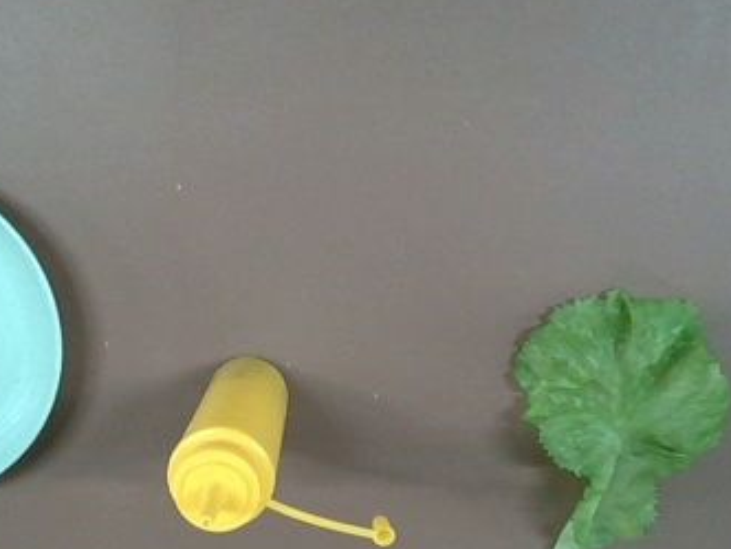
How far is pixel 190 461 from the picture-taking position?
14.11 inches

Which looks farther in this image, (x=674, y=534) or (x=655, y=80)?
(x=674, y=534)

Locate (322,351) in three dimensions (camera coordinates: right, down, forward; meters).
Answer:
(-0.026, 0.046, 0.501)

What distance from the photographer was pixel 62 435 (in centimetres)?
50.1

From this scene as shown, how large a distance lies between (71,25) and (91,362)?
192mm

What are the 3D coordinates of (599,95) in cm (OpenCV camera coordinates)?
(12.7, -9.7, 48.5)

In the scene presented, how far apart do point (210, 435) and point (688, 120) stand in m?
0.314

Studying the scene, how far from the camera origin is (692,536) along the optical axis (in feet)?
1.744

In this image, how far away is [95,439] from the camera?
1.648 feet

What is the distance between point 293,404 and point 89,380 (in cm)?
12.4

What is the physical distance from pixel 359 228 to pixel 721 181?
203mm

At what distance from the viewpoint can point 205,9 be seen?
18.37 inches

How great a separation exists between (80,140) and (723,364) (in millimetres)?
393

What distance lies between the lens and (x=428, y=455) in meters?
0.514

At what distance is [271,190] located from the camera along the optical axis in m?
0.484

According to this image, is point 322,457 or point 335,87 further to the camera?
point 322,457

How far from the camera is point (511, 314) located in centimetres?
50.3

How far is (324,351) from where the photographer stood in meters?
0.501

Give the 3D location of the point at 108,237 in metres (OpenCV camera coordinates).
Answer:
(-0.148, -0.021, 0.483)
